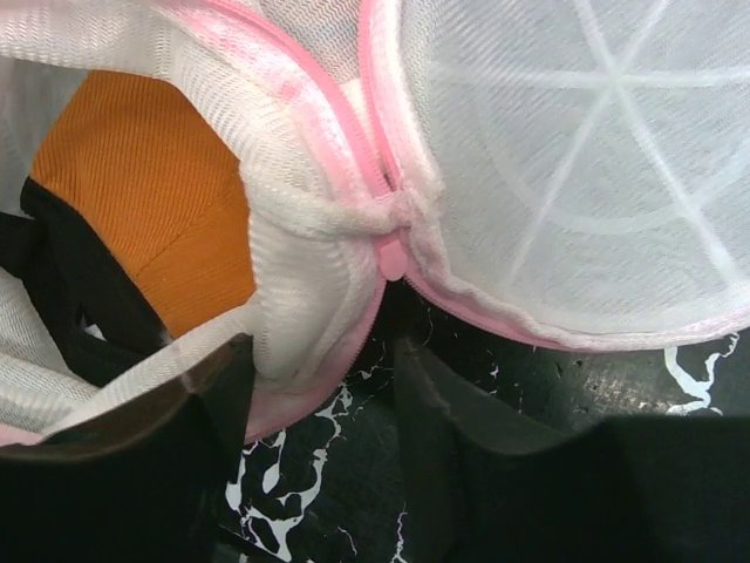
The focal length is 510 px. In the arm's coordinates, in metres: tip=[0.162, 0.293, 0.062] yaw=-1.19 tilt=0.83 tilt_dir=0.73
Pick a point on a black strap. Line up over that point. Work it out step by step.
Black strap: at (48, 249)
Spot straight below the gripper: (321, 346)
Gap right in the image ~ -0.113 m
Gap up in the image ~ 0.028 m
Image right, in the arm's axes = (cos(yaw), sin(yaw)) = (cos(-1.19), sin(-1.19)) = (0.372, -0.928)
Image up, in the arm's axes = (-sin(yaw), cos(yaw)) = (0.928, 0.372)
Move = gap right * image right + gap up * image up = -0.113 * (0.372, -0.928) + 0.028 * (0.928, 0.372) = (-0.016, 0.115) m
Target = tip + move = (0.162, 0.293) + (-0.016, 0.115) = (0.146, 0.408) m
Distance to move = sqrt((-0.016)**2 + 0.115**2) = 0.116 m
Already lined up (within 0.02 m)? 0.116 >= 0.02, so no
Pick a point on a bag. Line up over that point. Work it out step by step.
Bag: at (563, 158)
Spot straight below the gripper: (321, 346)
Gap right in the image ~ 0.065 m
Gap up in the image ~ 0.055 m
Image right, in the arm's axes = (cos(yaw), sin(yaw)) = (cos(-1.19), sin(-1.19)) = (0.372, -0.928)
Image up, in the arm's axes = (-sin(yaw), cos(yaw)) = (0.928, 0.372)
Move = gap right * image right + gap up * image up = 0.065 * (0.372, -0.928) + 0.055 * (0.928, 0.372) = (0.075, -0.040) m
Target = tip + move = (0.162, 0.293) + (0.075, -0.040) = (0.237, 0.253) m
Distance to move = sqrt(0.075**2 + (-0.040)**2) = 0.085 m
Already lined up (within 0.02 m)? 0.085 >= 0.02, so no
